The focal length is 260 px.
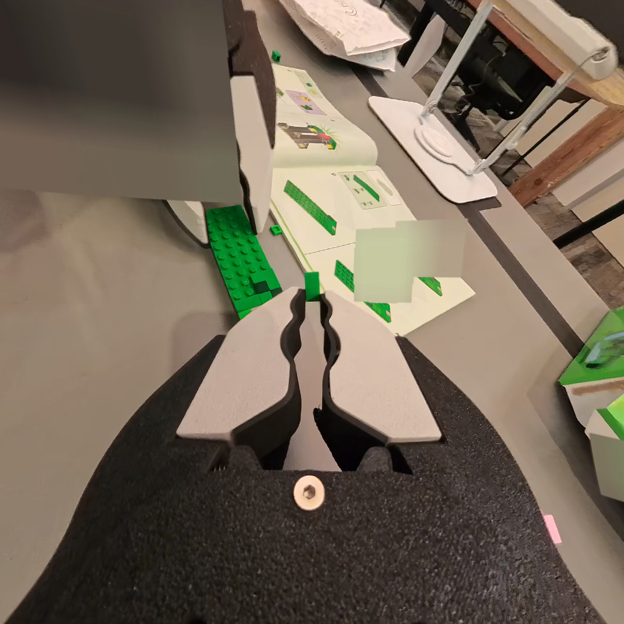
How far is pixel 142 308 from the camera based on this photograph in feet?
0.517

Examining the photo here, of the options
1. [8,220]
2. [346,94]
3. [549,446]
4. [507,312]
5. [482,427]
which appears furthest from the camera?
[346,94]

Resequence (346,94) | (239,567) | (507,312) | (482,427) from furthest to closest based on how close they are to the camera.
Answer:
(346,94) → (507,312) → (482,427) → (239,567)

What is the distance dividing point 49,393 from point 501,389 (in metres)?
0.322

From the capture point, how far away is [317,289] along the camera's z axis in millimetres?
139

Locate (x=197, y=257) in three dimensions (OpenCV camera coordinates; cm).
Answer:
(-8.1, -3.9, 18.6)

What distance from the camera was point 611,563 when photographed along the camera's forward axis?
0.659 feet

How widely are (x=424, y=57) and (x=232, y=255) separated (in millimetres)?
2867

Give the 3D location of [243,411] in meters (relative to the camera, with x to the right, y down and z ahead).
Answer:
(-0.018, 0.026, 0.068)

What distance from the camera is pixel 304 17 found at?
1.229 feet

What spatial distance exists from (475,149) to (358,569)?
10.005ft

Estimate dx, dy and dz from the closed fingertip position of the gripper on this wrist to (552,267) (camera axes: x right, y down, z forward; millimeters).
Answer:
(364, -58, 254)

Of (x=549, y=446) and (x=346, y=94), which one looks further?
(x=346, y=94)

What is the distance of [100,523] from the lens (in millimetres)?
48

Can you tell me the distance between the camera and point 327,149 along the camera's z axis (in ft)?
0.930

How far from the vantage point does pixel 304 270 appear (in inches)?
8.49

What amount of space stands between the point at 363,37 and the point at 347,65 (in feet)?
0.157

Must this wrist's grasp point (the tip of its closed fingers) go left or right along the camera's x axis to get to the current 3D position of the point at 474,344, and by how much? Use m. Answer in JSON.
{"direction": "right", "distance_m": 0.157}

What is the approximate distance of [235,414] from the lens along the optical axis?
0.067m

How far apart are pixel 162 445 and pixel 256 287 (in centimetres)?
11.7

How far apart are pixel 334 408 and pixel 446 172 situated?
44.7 centimetres

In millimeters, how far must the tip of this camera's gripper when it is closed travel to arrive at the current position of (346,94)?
411

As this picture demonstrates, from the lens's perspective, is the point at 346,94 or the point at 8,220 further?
the point at 346,94

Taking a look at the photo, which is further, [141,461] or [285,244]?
[285,244]

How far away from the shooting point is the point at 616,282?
2359 mm

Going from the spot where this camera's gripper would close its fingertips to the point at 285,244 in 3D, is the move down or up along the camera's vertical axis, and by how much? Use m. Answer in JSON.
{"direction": "up", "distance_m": 0.048}

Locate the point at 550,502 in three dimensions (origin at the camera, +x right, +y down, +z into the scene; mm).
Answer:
(186, 149, 205)
